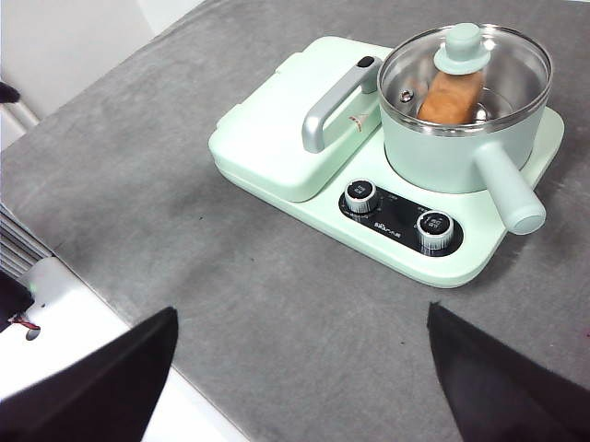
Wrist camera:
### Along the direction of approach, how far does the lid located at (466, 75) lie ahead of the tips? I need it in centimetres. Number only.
29.5

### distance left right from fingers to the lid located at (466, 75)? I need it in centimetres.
right: 14.8

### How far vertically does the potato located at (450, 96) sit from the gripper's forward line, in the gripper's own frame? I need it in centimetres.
up: 3.8

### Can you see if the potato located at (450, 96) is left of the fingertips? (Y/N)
N.

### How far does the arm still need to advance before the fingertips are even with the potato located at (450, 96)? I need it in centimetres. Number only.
30.8

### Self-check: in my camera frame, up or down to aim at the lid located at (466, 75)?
up

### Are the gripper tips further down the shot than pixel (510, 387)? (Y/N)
N.

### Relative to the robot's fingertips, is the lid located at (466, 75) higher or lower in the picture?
Higher.

